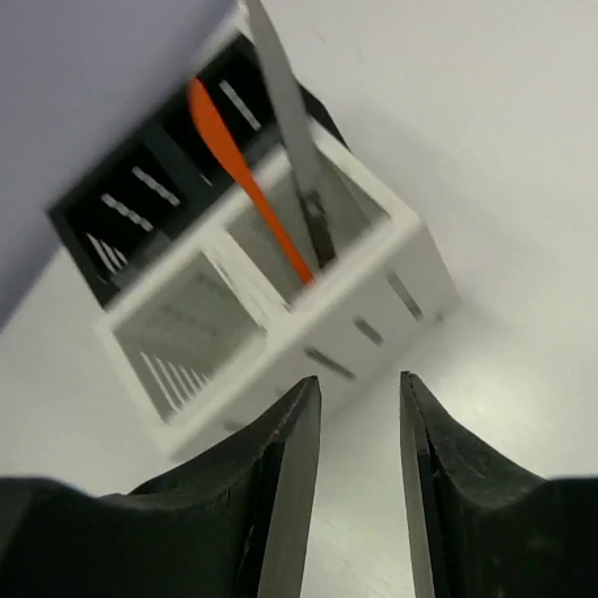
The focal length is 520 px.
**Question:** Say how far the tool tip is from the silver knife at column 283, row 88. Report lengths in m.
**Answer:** approximately 0.205 m

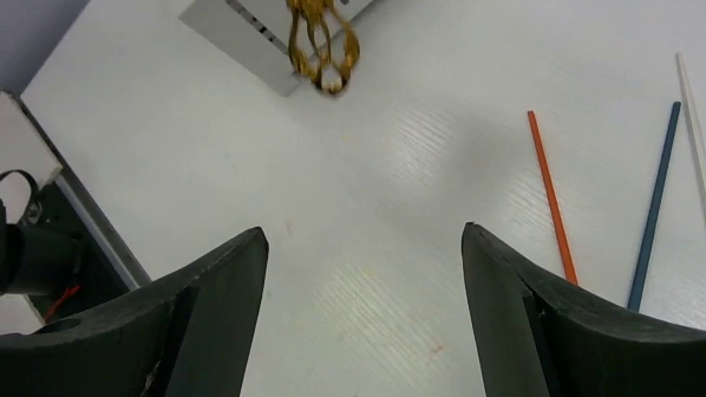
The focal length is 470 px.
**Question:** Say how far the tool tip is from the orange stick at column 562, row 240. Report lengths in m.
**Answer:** approximately 0.189 m

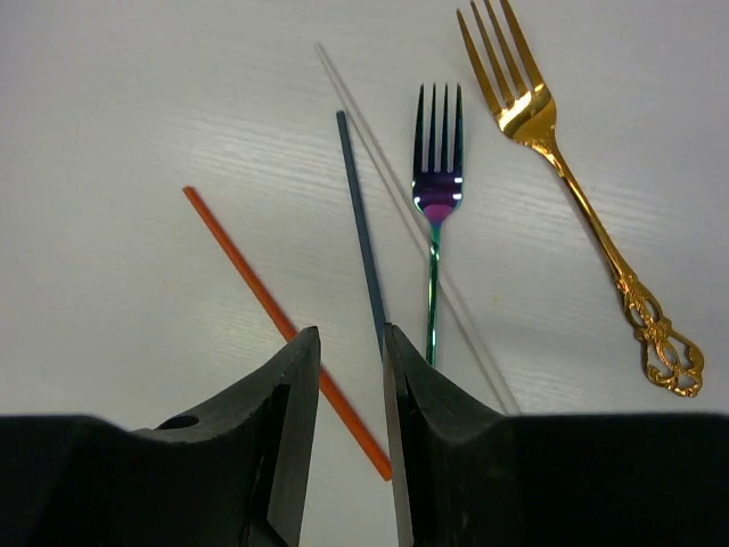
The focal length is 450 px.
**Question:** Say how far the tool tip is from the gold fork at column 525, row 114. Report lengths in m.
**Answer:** approximately 0.135 m

